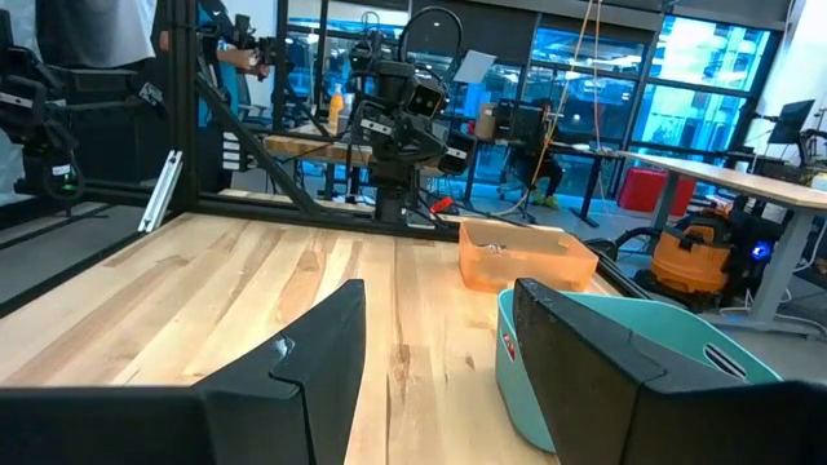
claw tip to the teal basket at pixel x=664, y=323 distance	405 millimetres
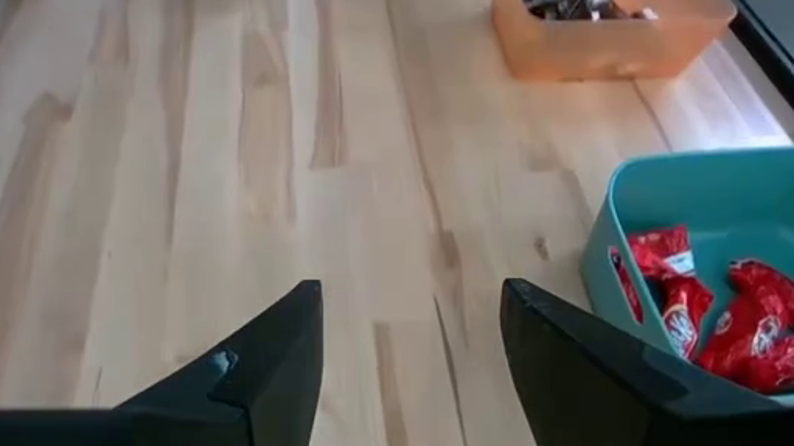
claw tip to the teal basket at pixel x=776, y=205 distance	366 millimetres
